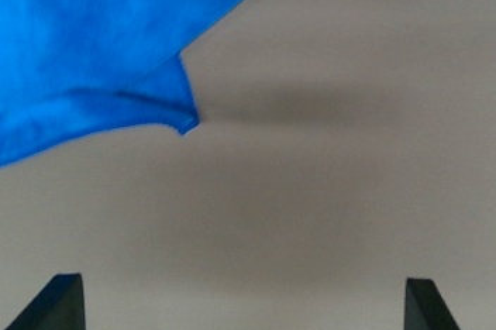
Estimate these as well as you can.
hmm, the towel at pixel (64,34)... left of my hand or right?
Left

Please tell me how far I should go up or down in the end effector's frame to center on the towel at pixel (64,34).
Up: 0.073 metres

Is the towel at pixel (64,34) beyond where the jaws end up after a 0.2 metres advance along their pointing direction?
Yes

